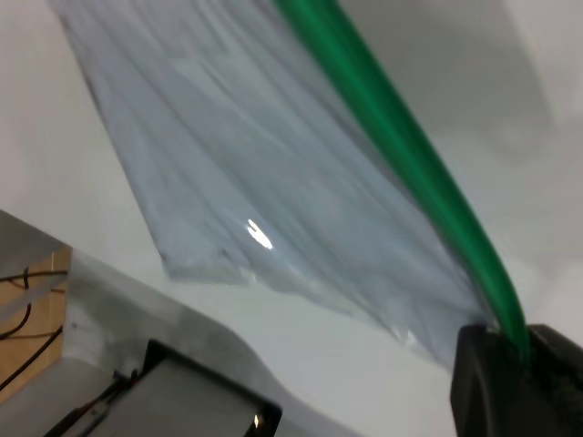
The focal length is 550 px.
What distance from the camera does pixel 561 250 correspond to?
0.215m

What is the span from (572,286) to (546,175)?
0.156ft

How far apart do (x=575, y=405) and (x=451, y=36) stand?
14.1 centimetres

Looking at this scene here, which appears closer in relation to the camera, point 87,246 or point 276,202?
point 276,202

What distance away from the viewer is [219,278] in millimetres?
284

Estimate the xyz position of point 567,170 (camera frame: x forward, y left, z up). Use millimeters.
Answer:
(202, -101, 19)

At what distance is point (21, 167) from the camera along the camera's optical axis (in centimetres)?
30.4

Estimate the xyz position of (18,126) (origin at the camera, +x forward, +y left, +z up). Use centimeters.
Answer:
(29.2, 14.0, 5.1)

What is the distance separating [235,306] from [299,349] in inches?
1.56

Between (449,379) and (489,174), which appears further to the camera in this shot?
(449,379)

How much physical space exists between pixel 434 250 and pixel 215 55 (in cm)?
12.2

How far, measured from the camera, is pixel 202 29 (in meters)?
0.231

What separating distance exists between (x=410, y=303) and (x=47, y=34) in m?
0.208

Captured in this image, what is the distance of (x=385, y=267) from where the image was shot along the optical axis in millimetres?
242

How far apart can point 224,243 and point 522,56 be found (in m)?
0.153

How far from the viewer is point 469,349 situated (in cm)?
12.3

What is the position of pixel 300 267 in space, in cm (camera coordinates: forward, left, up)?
(26.1, -0.6, -2.1)

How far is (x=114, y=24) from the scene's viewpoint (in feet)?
0.804

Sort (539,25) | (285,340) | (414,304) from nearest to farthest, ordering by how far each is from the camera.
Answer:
(539,25), (414,304), (285,340)

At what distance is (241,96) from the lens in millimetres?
236

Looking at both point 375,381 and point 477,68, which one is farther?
point 375,381

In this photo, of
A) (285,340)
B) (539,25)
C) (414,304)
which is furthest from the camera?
(285,340)

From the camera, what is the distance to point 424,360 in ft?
0.850
